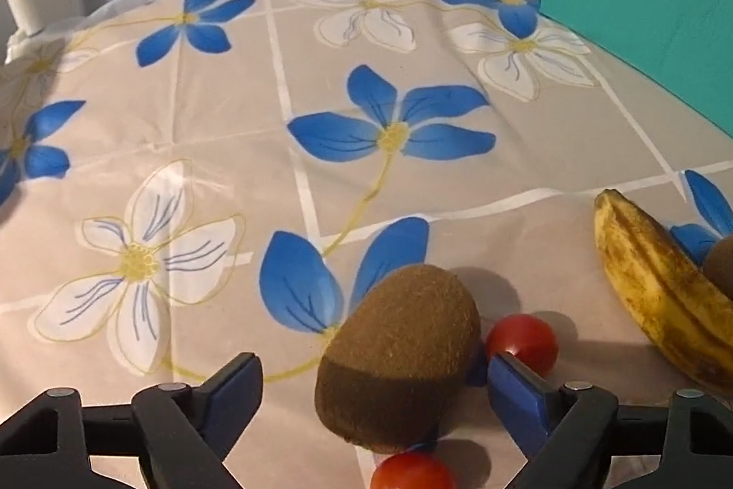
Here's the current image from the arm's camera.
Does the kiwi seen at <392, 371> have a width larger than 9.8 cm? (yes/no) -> No
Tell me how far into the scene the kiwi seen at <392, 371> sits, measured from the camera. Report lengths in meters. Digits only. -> 0.155
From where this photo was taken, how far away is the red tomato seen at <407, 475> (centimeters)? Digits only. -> 15.1
